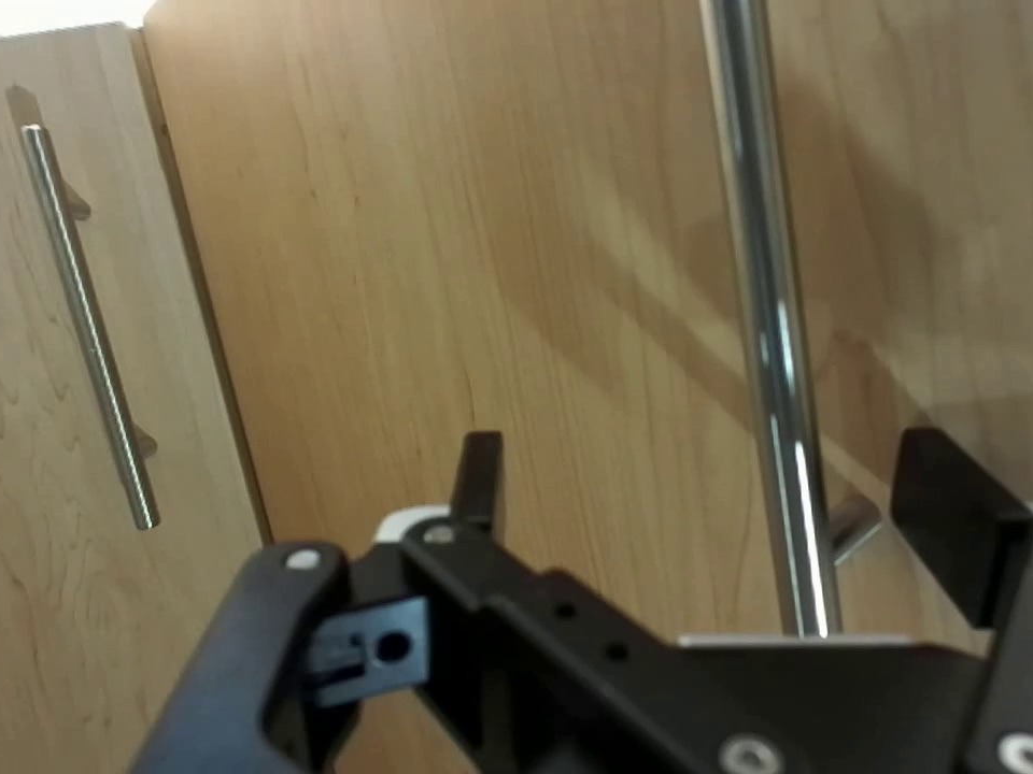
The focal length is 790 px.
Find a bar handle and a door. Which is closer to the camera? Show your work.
Bar handle: pixel (93, 324), depth ≈ 38.8 cm
Door: pixel (381, 270), depth ≈ 43.3 cm
Compare the depths: 38.8 < 43.3
Closer: bar handle
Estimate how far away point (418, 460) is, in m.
0.453
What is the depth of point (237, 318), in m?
0.425
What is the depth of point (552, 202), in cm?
42.7
